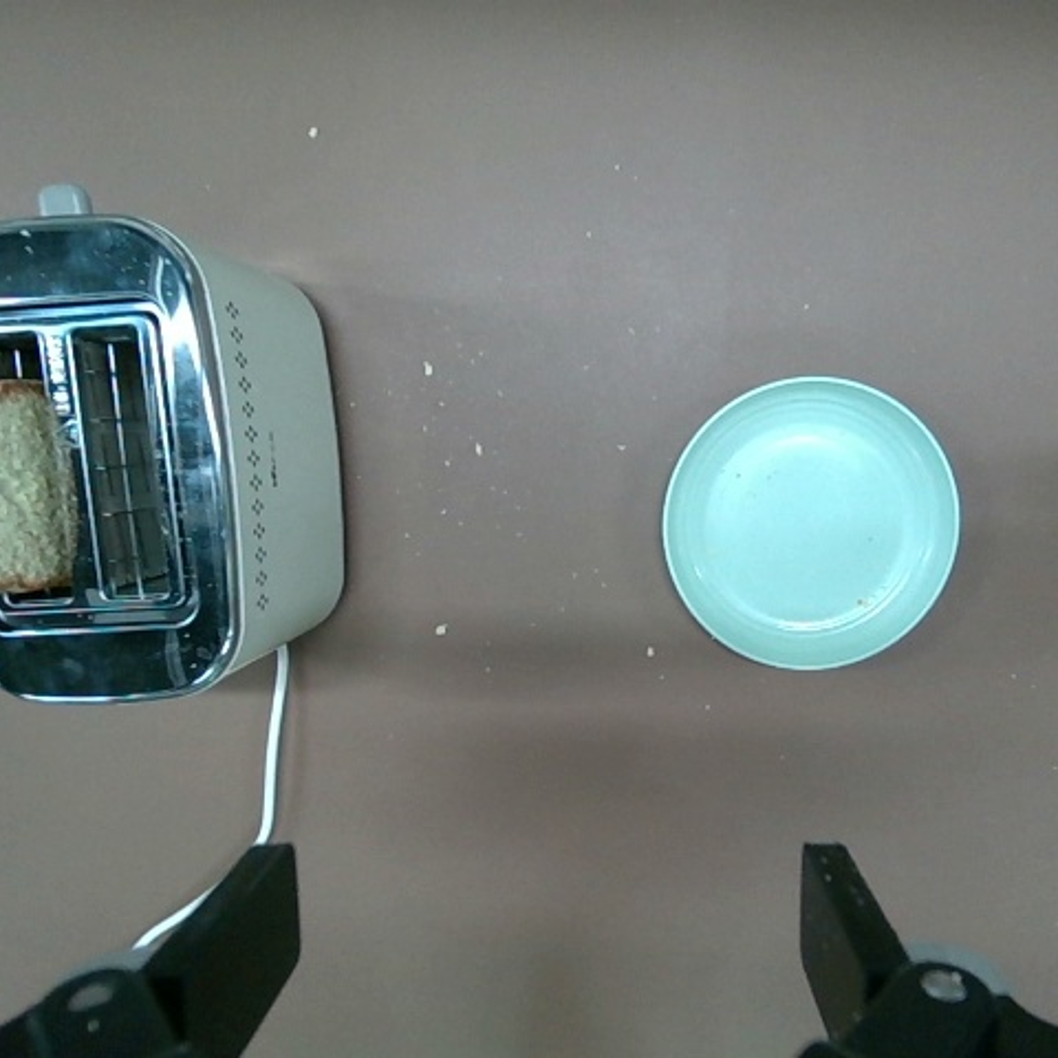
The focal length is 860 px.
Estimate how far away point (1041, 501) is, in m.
0.588
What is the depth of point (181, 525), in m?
0.429
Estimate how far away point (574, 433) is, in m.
0.596
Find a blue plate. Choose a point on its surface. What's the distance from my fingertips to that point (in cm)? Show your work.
Where the fingertips would meet: pixel (552, 861), depth: about 16.4 cm
Blue plate: pixel (812, 494), depth: about 58.6 cm
Forward = object depth - fingertip depth = 58.6 - 16.4 = 42.2 cm
Right of the fingertips: about 15.1 cm
Down from the fingertips: about -9.2 cm
Straight-line distance = sqrt(forward^2 + right^2 + down^2) = sqrt(42.2^2 + 15.1^2 + (-9.2)^2) = 45.8 cm
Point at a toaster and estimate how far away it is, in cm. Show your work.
Location: (175, 358)
Edge pixels: (104, 218), (164, 696)
Size in pixels = sqrt((164 - 104)^2 + (696 - 218)^2) = 482 px
Real size: about 24.2 cm
Depth = focal length * real size / size in pixels = 860 * 24.2 / 482 = 43.2 cm
